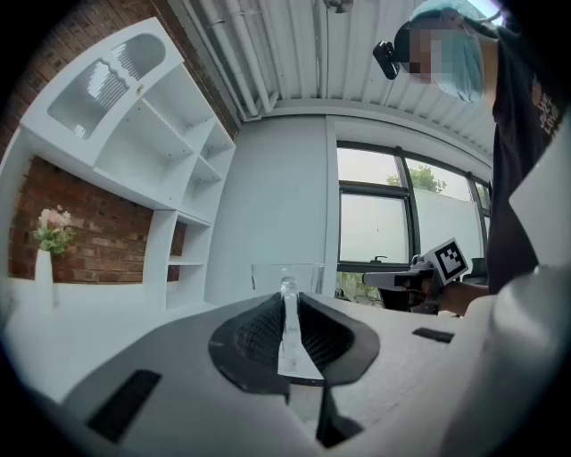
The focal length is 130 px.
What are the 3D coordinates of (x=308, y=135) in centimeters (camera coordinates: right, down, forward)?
(23.6, -101.2, 129.6)

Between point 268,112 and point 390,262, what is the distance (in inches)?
81.35

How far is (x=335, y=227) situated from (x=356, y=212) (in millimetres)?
514

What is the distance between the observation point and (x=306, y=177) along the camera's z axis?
1.172m

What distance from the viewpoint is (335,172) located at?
113.9 centimetres

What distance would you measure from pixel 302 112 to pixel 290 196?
1.147 m

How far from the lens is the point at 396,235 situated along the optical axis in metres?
1.245

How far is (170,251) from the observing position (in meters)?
0.782

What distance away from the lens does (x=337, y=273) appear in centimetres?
125.5

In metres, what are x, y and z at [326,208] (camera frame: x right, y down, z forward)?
(0.332, -0.159, 1.079)

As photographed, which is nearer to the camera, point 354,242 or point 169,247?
point 169,247

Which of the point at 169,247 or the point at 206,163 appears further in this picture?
the point at 206,163

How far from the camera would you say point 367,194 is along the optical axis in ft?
4.449

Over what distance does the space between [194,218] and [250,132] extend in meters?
1.362

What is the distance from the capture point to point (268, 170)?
1247 millimetres

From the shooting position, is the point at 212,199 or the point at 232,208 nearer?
the point at 212,199

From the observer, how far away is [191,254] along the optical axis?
78.4cm
